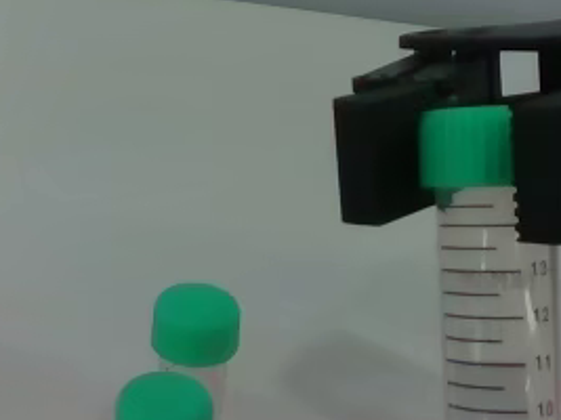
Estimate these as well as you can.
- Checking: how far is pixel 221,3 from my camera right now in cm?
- 77.9 centimeters
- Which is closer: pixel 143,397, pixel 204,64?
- Pixel 143,397
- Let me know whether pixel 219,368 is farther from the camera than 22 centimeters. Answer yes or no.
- Yes
